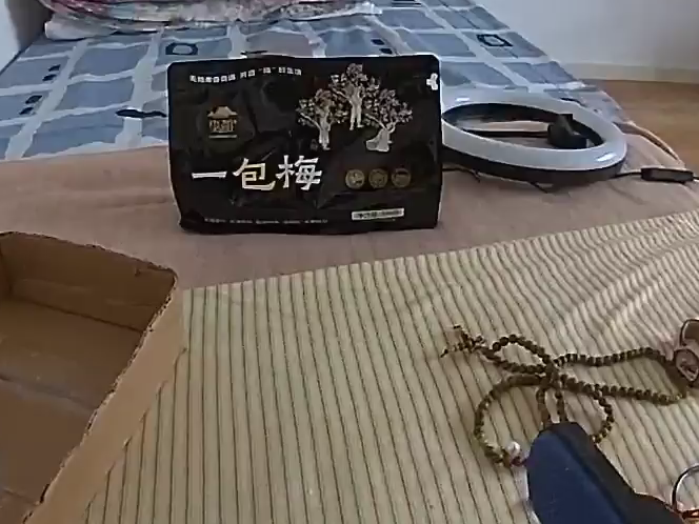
the black snack bag longest visible dimension = 0.23 meters.
the black snack bag_width = 0.15 meters.
larger camera distance the cardboard box at pixel [44, 337] or the black snack bag = The black snack bag.
